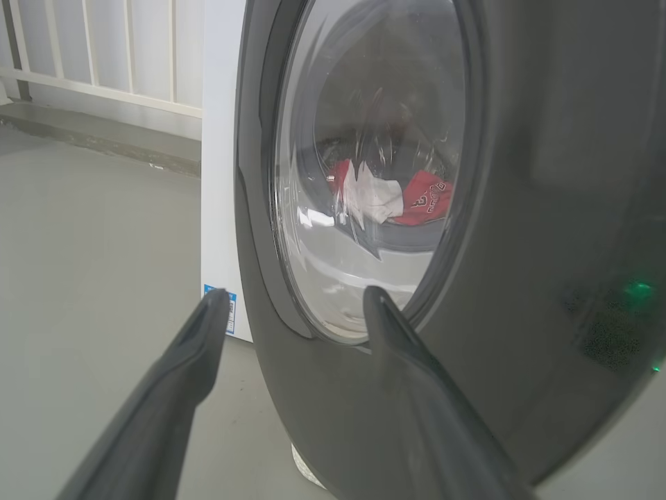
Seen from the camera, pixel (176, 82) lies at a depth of 129.6 centimeters.
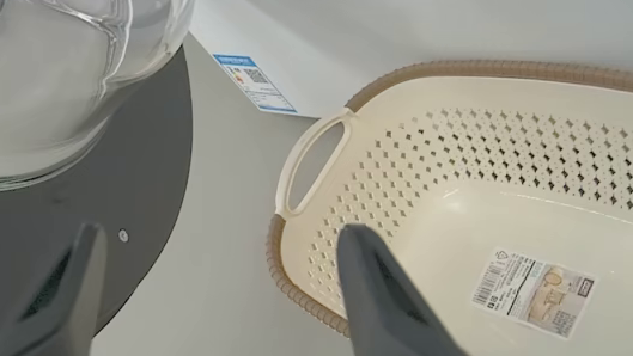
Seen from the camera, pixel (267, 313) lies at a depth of 64.1 centimeters.
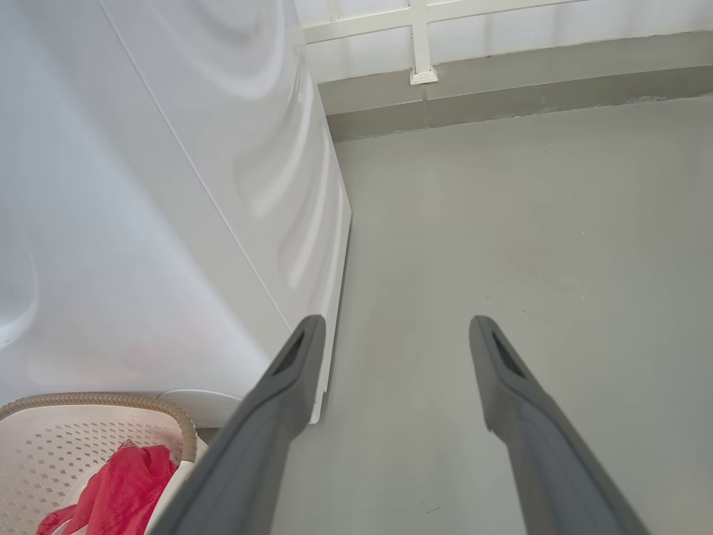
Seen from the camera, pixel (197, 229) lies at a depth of 25.7 centimeters.
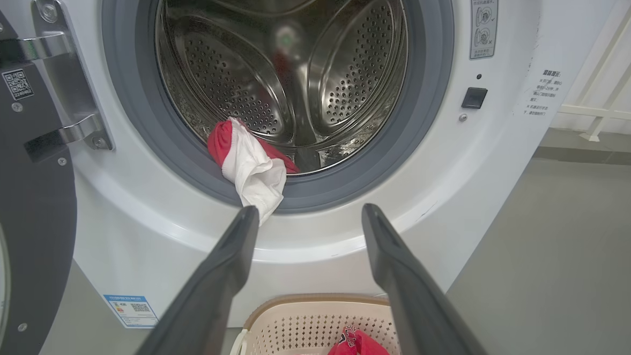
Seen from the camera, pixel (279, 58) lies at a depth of 58.1 centimeters.
